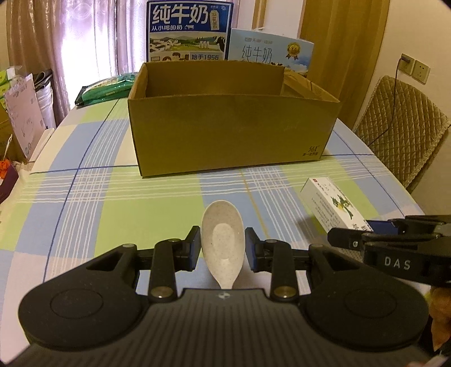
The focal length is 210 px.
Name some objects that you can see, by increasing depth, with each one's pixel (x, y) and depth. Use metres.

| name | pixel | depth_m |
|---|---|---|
| brown cardboard box | [186, 116] | 0.258 |
| blue milk carton box | [176, 30] | 0.435 |
| green plastic package | [118, 86] | 0.493 |
| blue milk carton box | [295, 54] | 0.537 |

